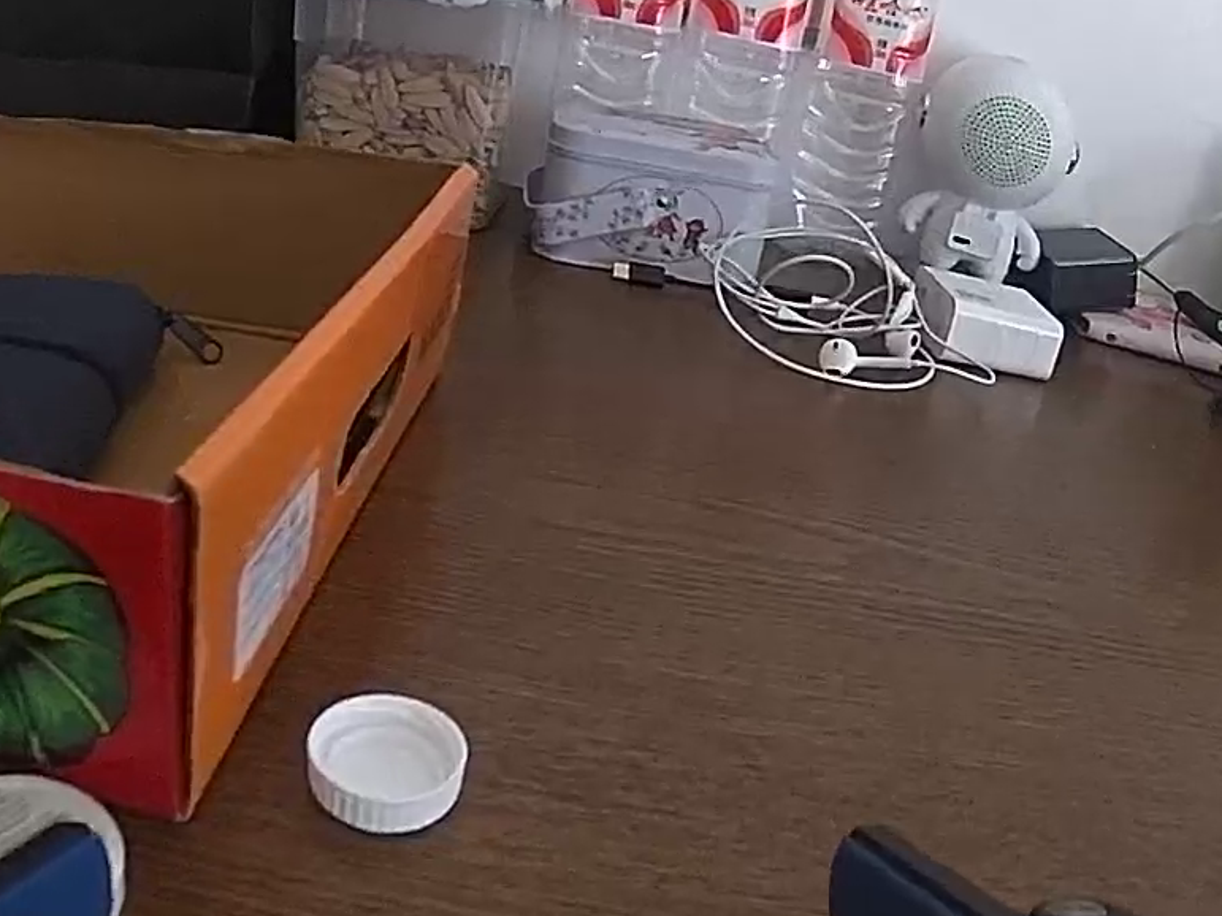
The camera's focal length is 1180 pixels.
- Holding the camera still, in which sideways direction must the white cap at 381,756 be moved to be centred in the image?
A. right B. left
- A
- Is the white cap at 381,756 too wide to fit in the gripper, which opens to 10 mm?
A. No B. Yes
- B
